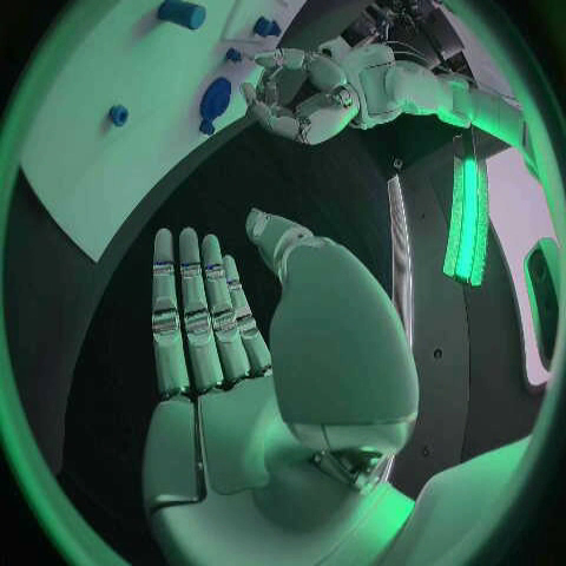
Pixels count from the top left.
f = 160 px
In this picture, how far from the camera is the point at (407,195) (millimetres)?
1850 mm.
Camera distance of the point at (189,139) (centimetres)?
19 cm.
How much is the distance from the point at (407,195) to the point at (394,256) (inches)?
36 in.
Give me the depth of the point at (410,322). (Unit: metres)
1.32 m.
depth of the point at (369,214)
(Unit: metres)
1.45 m.
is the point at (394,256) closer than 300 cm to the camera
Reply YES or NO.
YES.
